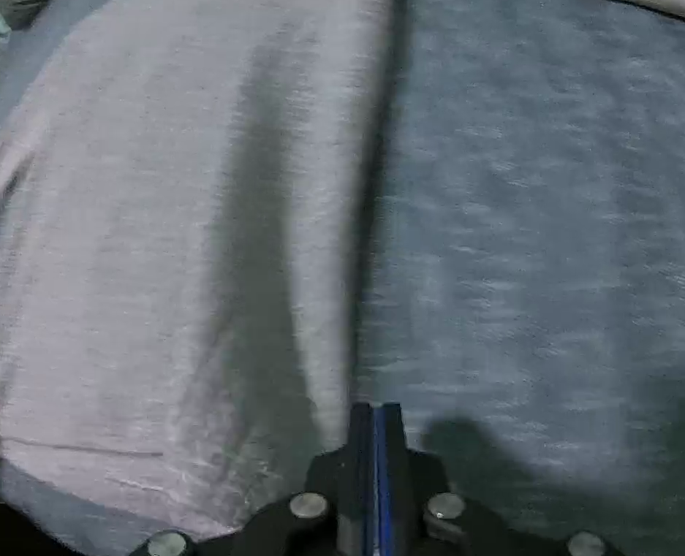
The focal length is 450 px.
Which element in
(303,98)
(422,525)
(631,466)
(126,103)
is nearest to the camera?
(422,525)

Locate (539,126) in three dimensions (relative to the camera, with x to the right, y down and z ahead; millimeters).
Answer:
(82, -65, 169)

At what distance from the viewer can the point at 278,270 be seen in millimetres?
193

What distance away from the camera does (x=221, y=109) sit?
0.913ft

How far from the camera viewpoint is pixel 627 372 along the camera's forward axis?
121 millimetres

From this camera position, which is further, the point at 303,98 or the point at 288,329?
the point at 303,98

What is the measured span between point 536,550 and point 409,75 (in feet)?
0.70

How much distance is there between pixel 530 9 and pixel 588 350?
0.18m

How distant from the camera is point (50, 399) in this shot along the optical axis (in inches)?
10.69

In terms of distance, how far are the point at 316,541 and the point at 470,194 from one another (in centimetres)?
14.1

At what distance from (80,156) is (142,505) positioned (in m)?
0.33

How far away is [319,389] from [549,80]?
0.549 feet

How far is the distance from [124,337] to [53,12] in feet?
3.44

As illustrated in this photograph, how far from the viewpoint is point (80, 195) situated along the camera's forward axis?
34.7 cm

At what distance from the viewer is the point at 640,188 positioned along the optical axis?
139 millimetres

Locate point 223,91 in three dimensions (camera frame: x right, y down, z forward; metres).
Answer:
(-0.083, -0.129, 0.285)

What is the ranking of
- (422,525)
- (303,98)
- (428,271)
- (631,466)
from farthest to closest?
(303,98), (428,271), (631,466), (422,525)

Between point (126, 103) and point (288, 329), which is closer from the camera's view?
point (288, 329)

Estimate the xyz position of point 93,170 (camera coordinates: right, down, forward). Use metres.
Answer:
(-0.221, -0.097, 0.347)

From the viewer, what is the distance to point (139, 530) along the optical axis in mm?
199

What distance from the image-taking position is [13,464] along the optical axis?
11.12 inches

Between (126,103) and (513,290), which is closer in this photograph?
(513,290)

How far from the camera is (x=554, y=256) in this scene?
0.484 ft
